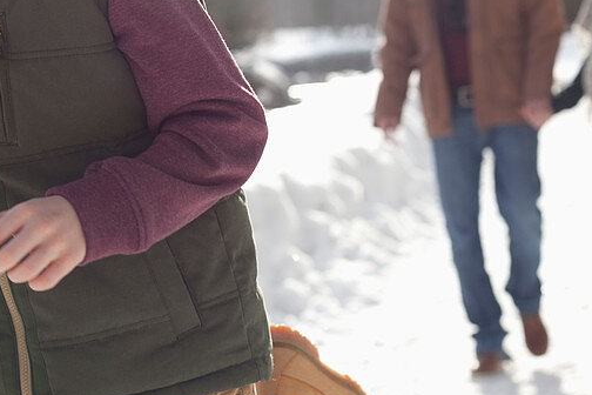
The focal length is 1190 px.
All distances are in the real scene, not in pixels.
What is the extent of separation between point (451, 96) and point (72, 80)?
3847mm

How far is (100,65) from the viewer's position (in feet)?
5.59

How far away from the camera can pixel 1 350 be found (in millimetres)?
1825

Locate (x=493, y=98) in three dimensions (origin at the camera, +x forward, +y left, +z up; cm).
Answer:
(523, -85, 43)

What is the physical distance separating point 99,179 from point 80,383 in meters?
0.39

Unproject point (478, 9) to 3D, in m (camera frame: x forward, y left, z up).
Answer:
(5.27, -0.80, 0.82)

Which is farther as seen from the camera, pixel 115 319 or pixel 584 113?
pixel 584 113

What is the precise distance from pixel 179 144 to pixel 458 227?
12.8ft

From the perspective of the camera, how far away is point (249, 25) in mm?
38830

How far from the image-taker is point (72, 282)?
5.75ft

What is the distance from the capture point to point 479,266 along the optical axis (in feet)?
17.5

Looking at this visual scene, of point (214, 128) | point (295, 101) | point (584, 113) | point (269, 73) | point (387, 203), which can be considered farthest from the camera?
point (269, 73)

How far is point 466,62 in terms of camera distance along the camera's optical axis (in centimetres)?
537

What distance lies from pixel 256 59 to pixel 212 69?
27494 mm

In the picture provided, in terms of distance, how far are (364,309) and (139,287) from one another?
4515 millimetres

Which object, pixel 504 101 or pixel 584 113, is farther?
pixel 584 113

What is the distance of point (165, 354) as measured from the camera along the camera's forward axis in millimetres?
1784

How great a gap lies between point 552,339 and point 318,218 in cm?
192

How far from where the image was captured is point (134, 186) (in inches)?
61.0

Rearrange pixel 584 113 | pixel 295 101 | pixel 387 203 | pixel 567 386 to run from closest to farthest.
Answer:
pixel 567 386 → pixel 387 203 → pixel 584 113 → pixel 295 101

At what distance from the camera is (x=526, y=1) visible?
535 cm

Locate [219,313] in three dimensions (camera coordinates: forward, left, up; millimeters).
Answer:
(1815, 117, -175)

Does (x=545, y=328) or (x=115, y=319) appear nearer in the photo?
(x=115, y=319)
